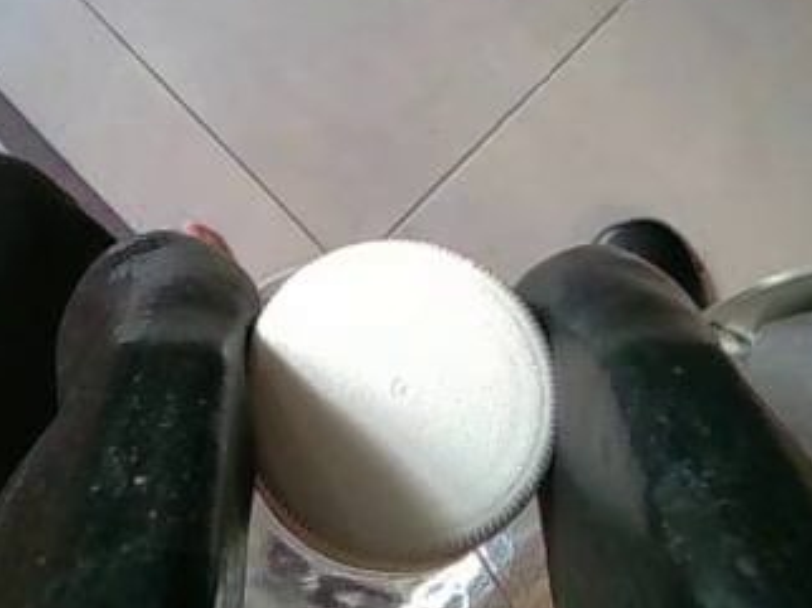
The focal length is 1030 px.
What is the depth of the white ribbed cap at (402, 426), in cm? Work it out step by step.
True size ≈ 2.7 cm
Edge pixels: (402, 243), (402, 566)
Size in the image = 566 − 243 = 323 px
Distance = focal length × true size / size in the image = 1030 × 2.7 / 323 = 8.6 cm
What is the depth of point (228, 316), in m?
0.081
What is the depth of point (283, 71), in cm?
68.1
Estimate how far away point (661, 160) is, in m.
0.628
